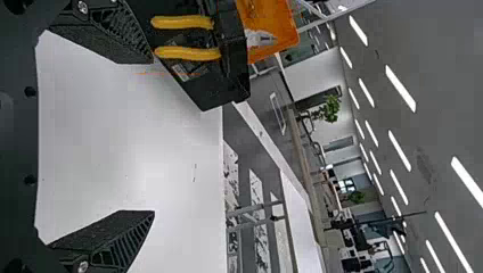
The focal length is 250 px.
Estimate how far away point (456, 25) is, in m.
2.962
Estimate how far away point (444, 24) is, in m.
3.175
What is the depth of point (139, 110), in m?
0.471
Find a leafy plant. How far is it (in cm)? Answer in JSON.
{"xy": [326, 113], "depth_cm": 893.7}
